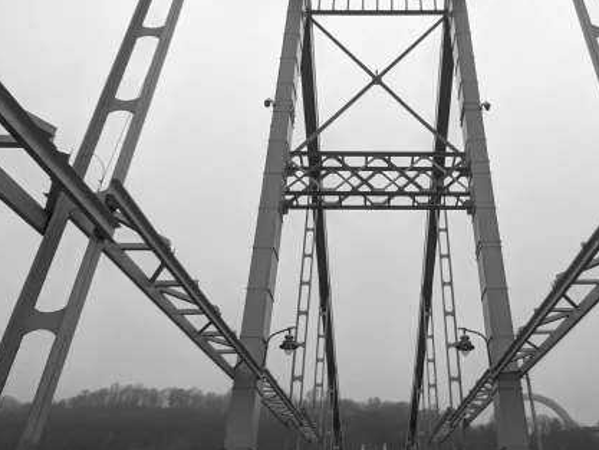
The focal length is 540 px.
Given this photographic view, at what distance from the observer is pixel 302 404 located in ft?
105

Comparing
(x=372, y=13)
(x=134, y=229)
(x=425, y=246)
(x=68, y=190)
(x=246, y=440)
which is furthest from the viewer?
(x=425, y=246)

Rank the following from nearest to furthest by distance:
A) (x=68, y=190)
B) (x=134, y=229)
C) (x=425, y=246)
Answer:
(x=68, y=190) < (x=134, y=229) < (x=425, y=246)

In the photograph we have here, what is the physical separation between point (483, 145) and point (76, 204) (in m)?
13.3

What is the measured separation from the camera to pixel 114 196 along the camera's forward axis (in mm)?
7298

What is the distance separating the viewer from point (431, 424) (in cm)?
3942

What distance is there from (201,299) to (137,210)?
3023 mm

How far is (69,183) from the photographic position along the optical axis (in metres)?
6.35

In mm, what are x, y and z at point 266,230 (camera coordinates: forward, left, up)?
(15686, 858, -135)

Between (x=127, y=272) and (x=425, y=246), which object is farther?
(x=425, y=246)

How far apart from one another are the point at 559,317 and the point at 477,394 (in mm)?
7972

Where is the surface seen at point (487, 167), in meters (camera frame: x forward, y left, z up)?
(16.29, -5.89, 1.80)

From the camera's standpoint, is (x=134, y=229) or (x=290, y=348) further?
(x=290, y=348)

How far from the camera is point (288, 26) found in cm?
2001

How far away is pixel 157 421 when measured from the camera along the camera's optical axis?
122ft

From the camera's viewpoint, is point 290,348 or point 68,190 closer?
point 68,190

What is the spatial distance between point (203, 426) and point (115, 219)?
3436 centimetres

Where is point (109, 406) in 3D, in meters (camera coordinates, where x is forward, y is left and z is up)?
(30.41, 9.57, -9.29)

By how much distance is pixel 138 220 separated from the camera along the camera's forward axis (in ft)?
26.1

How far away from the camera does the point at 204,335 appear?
39.8 feet

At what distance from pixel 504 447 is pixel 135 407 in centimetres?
2686

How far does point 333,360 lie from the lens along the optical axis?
50.1 metres

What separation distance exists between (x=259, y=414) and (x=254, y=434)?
0.47 metres
